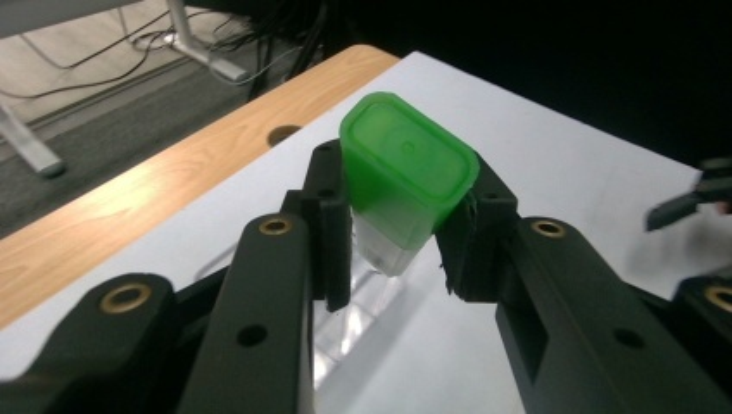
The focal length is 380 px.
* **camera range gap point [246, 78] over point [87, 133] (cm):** 32
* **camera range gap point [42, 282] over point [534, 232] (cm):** 21
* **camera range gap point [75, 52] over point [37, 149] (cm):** 43
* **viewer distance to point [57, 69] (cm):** 152
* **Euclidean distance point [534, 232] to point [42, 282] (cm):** 35
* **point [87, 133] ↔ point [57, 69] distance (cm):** 43
